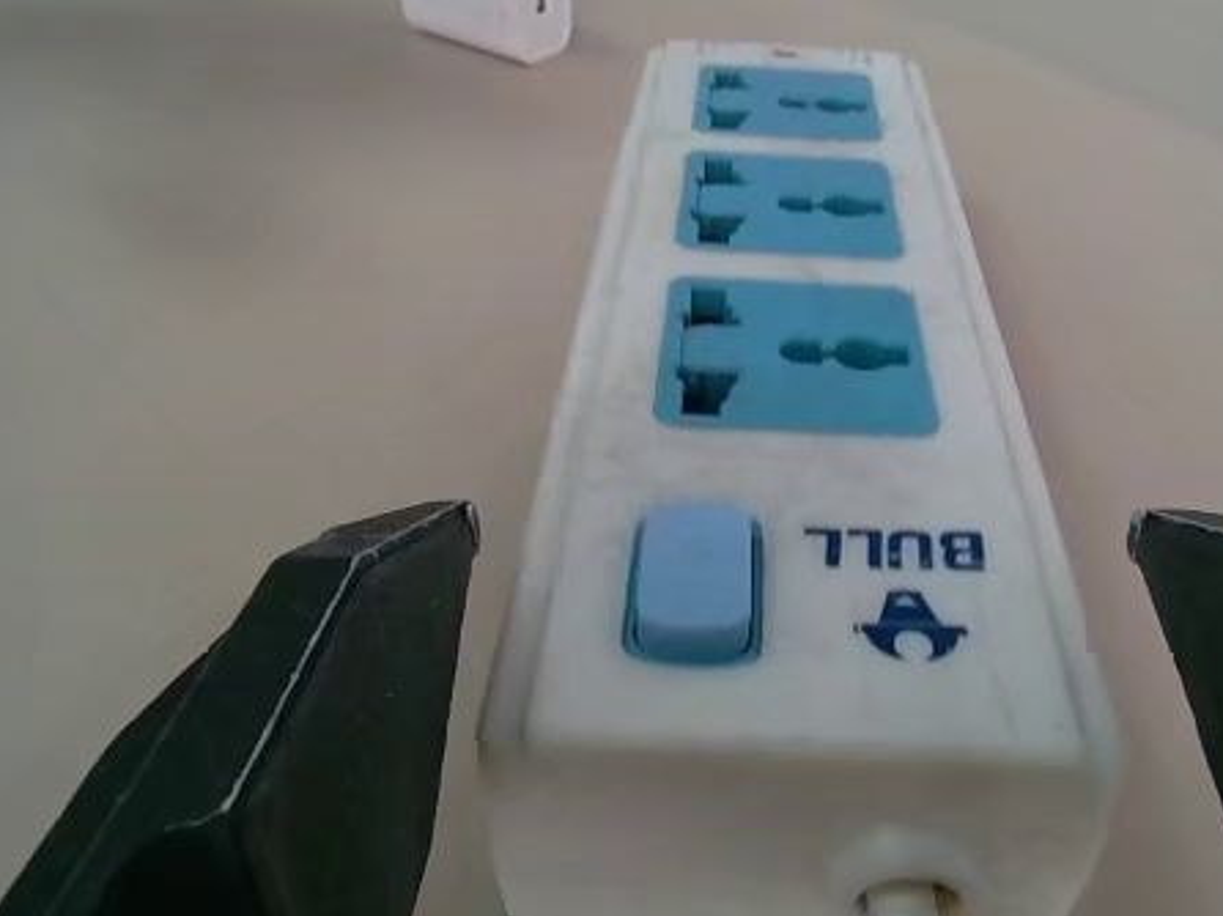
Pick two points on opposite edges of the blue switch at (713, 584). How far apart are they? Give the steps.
True size ~ 1.2 cm
Edges: (629, 584), (760, 584)
Size in pixels = 760 - 629 = 131 px
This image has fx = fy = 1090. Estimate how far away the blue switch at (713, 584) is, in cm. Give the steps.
Depth = focal length * true size / size in pixels = 1090 * 1.2 / 131 = 10.0 cm
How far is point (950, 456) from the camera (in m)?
0.118
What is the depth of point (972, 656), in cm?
9.7
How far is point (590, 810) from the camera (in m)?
0.090
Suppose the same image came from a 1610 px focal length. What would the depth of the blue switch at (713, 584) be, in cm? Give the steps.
Depth = focal length * true size / size in pixels = 1610 * 1.2 / 131 = 14.7 cm
